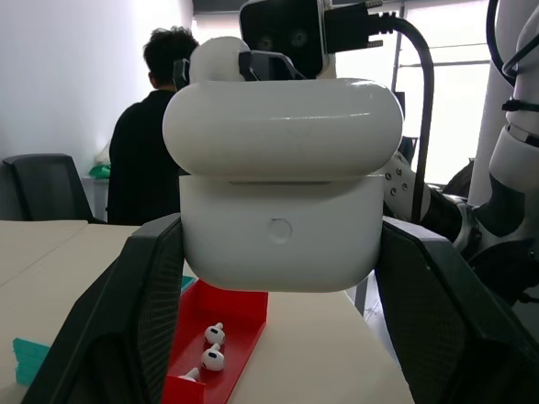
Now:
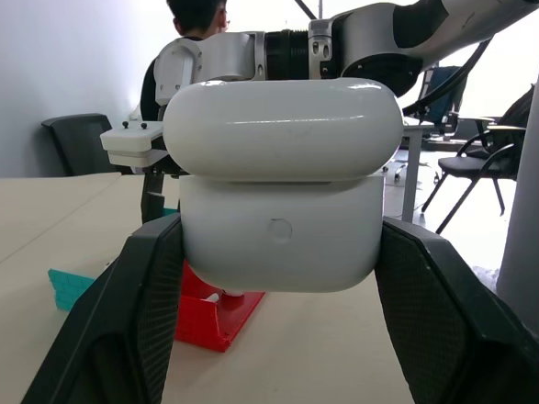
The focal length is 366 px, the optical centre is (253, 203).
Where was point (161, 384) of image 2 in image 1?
on the gripper
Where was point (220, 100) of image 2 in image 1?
moved
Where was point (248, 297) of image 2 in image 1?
[229, 371]
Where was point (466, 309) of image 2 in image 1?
on the gripper
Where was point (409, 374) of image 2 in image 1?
on the gripper
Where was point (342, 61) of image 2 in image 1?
hidden
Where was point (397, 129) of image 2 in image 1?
on the gripper
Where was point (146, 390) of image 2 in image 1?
on the gripper
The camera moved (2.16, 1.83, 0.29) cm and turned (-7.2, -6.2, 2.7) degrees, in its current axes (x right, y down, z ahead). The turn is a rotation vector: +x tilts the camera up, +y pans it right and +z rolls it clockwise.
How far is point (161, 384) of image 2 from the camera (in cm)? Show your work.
Match in image 1: it moves with the camera, so can't triangulate
Depth ≈ 7.2 cm
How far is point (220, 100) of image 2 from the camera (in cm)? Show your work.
Match in image 1: it moved, so can't triangulate
Depth ≈ 7.9 cm
